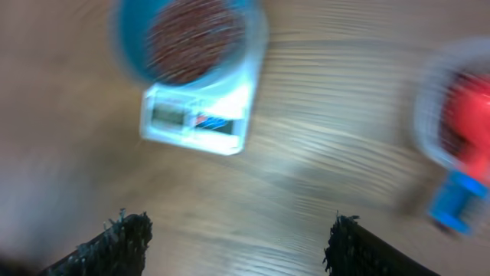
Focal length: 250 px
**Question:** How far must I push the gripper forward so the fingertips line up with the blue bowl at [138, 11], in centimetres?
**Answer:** Around 27.5 cm forward.

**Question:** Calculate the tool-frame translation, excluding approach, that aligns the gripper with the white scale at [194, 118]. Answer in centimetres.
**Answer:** Move 6.9 cm left and 4.9 cm down.

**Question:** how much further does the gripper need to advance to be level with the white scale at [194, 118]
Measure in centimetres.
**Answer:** That'd be 25.3 cm.

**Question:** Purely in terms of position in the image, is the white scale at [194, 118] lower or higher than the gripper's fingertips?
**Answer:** In the image, the white scale at [194, 118] appears higher than the gripper's fingertips.

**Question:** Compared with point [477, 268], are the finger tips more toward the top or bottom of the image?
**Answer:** The finger tips are closer to the top edge than point [477, 268].

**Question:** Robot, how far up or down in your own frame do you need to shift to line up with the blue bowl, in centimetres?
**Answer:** Estimate: 8.5 cm up.

